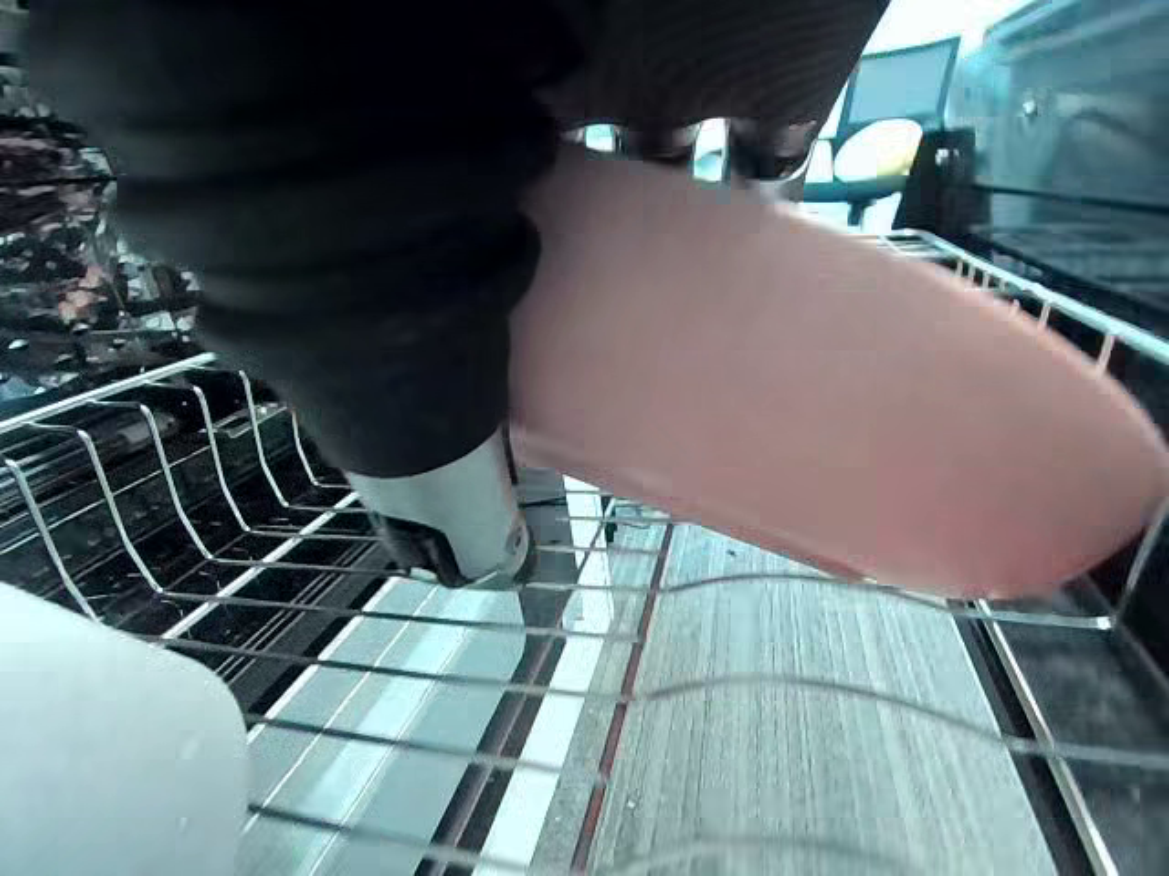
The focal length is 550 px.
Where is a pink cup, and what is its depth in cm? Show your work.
Position in the image: (822, 402)
Edges: (776, 550), (883, 250)
Span in pixels = sqrt((883 - 776)**2 + (550 - 250)**2) = 319 px
True span ~ 4.3 cm
Depth = focal length * true span / span in pixels = 550 * 4.3 / 319 = 7.4 cm
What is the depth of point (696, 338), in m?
0.068
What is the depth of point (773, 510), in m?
0.080
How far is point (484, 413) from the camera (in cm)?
6.4
